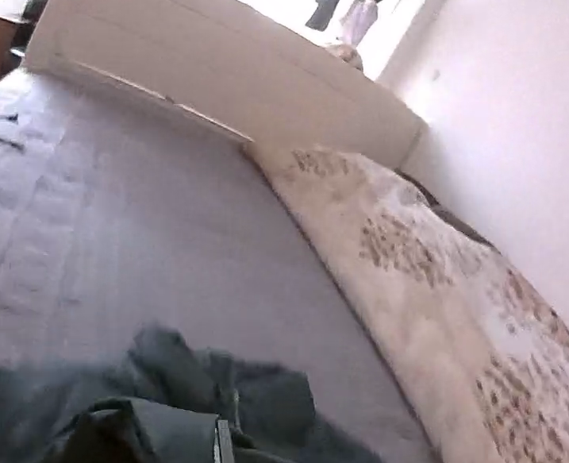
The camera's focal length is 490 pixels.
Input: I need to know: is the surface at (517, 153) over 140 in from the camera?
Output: no
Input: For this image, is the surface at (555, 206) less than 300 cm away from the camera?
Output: yes
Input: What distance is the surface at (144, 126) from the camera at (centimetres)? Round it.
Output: The surface at (144, 126) sits about 158 cm away.
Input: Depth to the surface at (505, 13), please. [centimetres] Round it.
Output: The surface at (505, 13) sits about 207 cm away.
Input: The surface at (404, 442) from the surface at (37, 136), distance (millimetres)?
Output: Best guess: 1019 mm.
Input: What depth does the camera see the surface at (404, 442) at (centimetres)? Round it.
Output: Around 76 cm.
